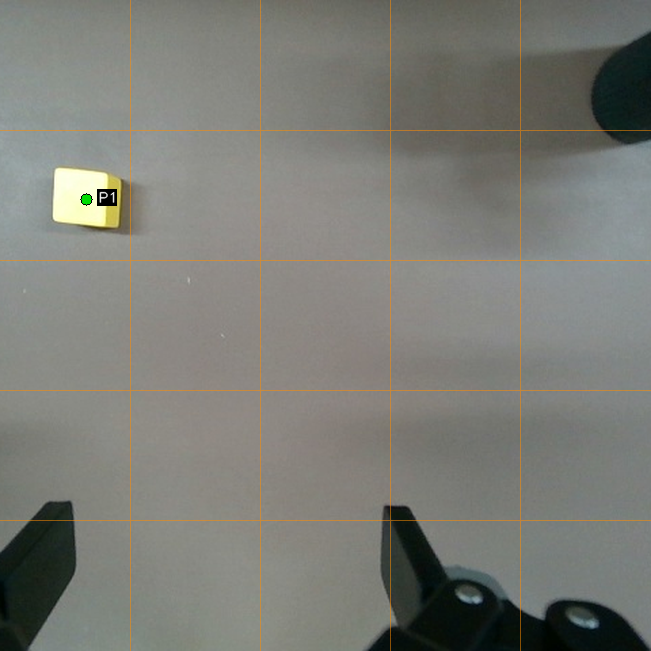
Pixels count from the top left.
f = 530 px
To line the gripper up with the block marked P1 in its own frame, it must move 139 mm up.
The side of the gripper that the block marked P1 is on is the left.
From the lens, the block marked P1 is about 483 mm away.
